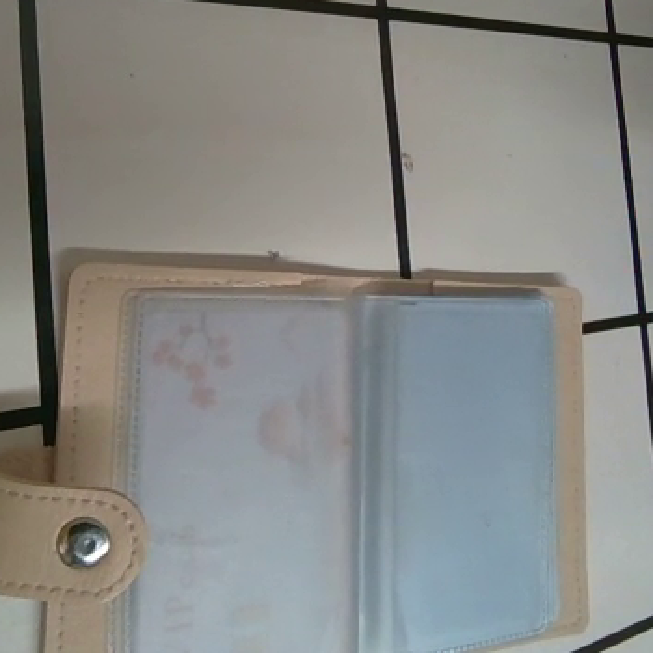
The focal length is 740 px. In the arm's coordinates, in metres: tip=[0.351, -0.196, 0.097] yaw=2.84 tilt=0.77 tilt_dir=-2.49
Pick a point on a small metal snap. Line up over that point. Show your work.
Small metal snap: at (82, 544)
Spot straight below the gripper: (124, 415)
Error right in the image ≈ -0.009 m
Error up in the image ≈ -0.025 m
Image right, in the arm's axes = (cos(yaw), sin(yaw)) = (cos(2.84), sin(2.84)) = (-0.955, 0.297)
Image up, in the arm's axes = (-sin(yaw), cos(yaw)) = (-0.297, -0.955)
Move = error right · image right + error up · image up = -0.009 · (-0.955, 0.297) + (-0.025) · (-0.297, -0.955) = (0.016, 0.021) m
New position = tip + move = (0.351, -0.196) + (0.016, 0.021) = (0.367, -0.175) m
Distance to move = √(0.016² + 0.021²) = 0.026 m
Lined up to begin with (within 0.02 m)? 0.026 ≥ 0.02, so no
